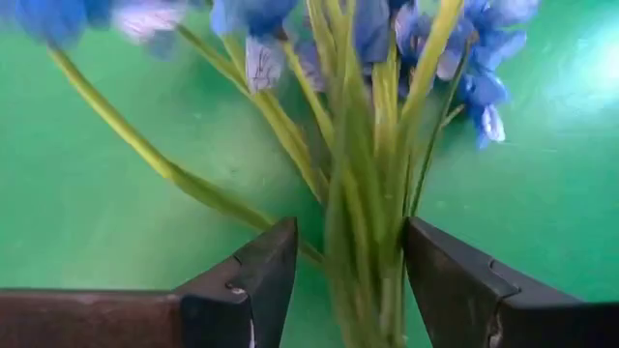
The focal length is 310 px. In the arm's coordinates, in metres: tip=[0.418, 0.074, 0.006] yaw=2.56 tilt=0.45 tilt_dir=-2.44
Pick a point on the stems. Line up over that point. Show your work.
Stems: at (353, 280)
Where the gripper would land: (341, 231)
Gap right in the picture ~ 0.004 m
Gap up in the picture ~ -0.017 m
Picture right, in the arm's axes = (cos(yaw), sin(yaw)) = (cos(2.56), sin(2.56)) = (-0.836, 0.549)
Picture up, in the arm's axes = (-sin(yaw), cos(yaw)) = (-0.549, -0.836)
Move = gap right * picture right + gap up * picture up = 0.004 * (-0.836, 0.549) + (-0.017) * (-0.549, -0.836) = (0.006, 0.016) m
Target = tip + move = (0.418, 0.074) + (0.006, 0.016) = (0.424, 0.090) m
Length of the move = sqrt(0.006**2 + 0.016**2) = 0.017 m
Lined up before the move (within 0.02 m)? 0.017 < 0.02, so yes
